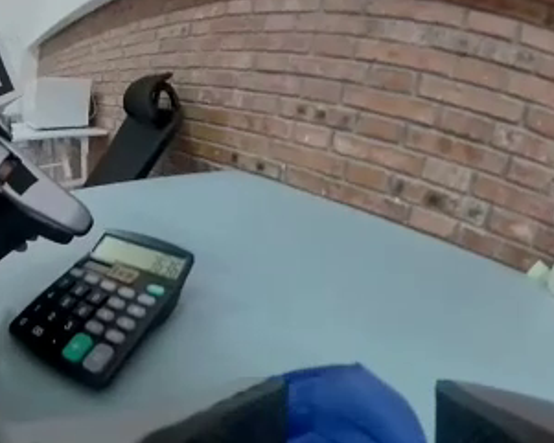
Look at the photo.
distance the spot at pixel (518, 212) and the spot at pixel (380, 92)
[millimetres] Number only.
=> 427
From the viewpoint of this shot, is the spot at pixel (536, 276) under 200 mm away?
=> No.
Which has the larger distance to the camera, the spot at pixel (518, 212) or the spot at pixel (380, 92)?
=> spot at pixel (380, 92)
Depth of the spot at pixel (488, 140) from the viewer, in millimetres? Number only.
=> 473
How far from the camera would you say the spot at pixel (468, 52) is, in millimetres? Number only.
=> 464
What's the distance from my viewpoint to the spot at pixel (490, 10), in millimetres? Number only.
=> 411
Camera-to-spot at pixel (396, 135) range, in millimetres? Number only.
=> 599
